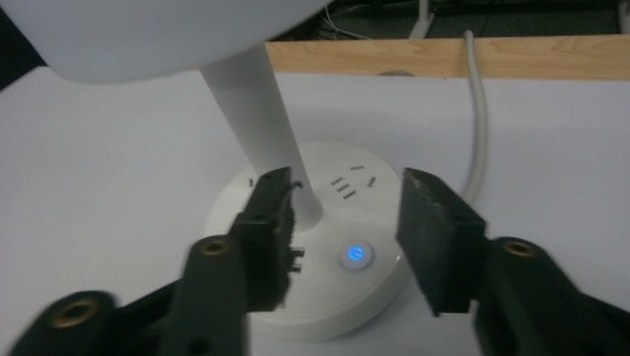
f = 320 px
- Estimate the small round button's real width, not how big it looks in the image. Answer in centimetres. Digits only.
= 1.5
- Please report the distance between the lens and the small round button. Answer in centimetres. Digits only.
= 15.2
